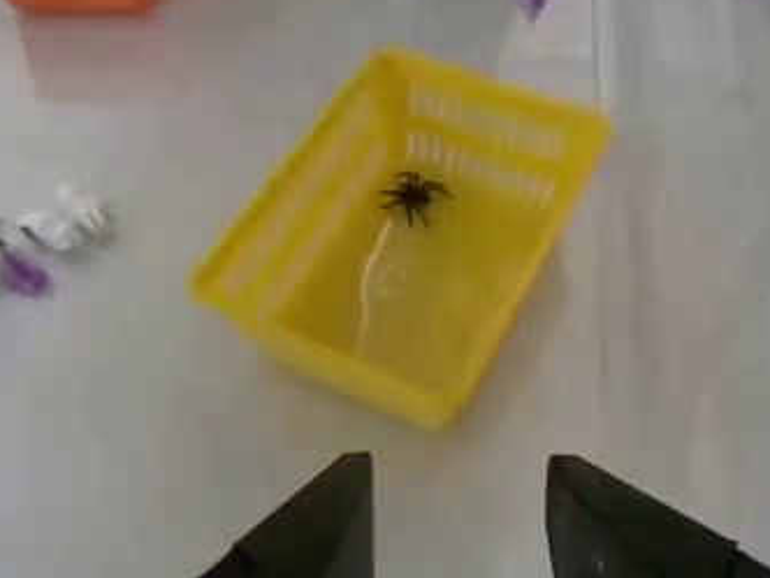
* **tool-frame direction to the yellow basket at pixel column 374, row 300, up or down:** down
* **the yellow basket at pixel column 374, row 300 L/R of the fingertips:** left
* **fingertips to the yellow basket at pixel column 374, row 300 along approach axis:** 22.4 centimetres
